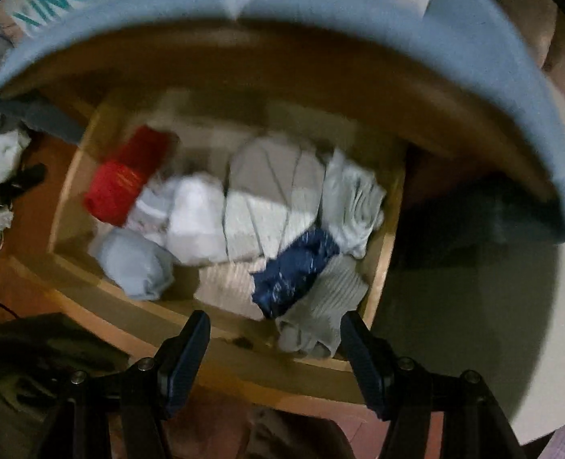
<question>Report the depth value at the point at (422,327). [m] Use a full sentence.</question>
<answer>As far as I can tell, the point at (422,327) is 0.230 m from the camera.</answer>
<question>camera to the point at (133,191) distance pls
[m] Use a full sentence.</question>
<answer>From the lens, the point at (133,191) is about 0.253 m away.</answer>
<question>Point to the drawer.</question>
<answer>(236,332)</answer>
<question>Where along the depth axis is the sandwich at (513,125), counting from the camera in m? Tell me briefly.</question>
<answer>The camera can't see the sandwich from here.</answer>
